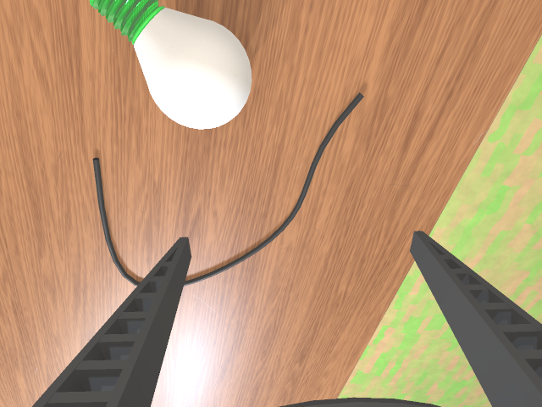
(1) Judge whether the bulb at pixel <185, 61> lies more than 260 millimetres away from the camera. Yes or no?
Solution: No
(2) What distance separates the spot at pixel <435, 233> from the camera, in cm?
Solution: Approximately 143.6 centimetres
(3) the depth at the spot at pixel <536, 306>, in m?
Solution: Approximately 1.690 metres
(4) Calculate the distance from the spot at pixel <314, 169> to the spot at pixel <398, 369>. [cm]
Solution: Approximately 207.1 centimetres
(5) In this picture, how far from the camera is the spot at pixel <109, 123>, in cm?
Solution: Approximately 23.0 centimetres
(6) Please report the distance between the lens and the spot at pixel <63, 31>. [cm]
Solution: Approximately 20.1 centimetres
